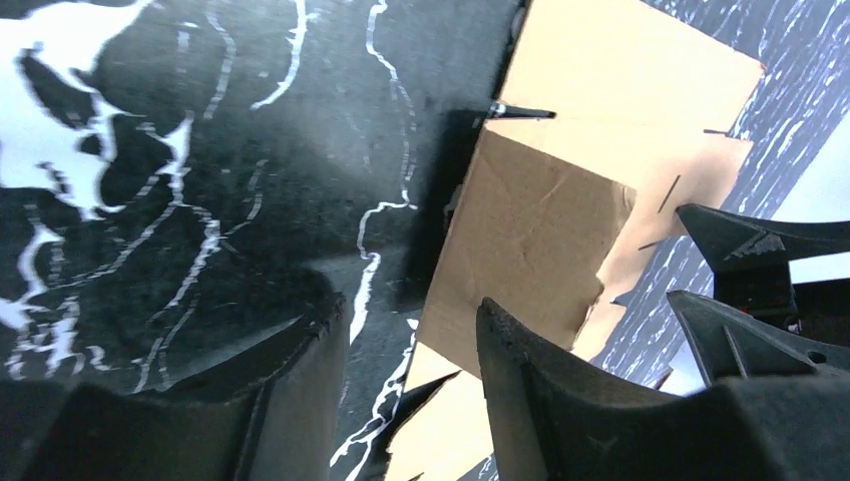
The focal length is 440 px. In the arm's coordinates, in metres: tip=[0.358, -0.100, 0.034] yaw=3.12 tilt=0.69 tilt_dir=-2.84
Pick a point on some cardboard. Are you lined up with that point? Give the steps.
Cardboard: at (582, 177)
Where the gripper would land, going straight down: (381, 269)
Error right in the image ≈ 0.048 m
Error up in the image ≈ 0.040 m
Image right, in the arm's axes = (cos(yaw), sin(yaw)) = (cos(3.12), sin(3.12)) = (-1.000, 0.022)
Image up, in the arm's axes = (-sin(yaw), cos(yaw)) = (-0.022, -1.000)
Move = error right · image right + error up · image up = 0.048 · (-1.000, 0.022) + 0.040 · (-0.022, -1.000) = (-0.049, -0.039) m
Target = tip + move = (0.358, -0.100) + (-0.049, -0.039) = (0.309, -0.139) m
Distance to move = √((-0.049)² + (-0.039)²) = 0.063 m
Lined up (within 0.02 m)? 0.063 ≥ 0.02, so no
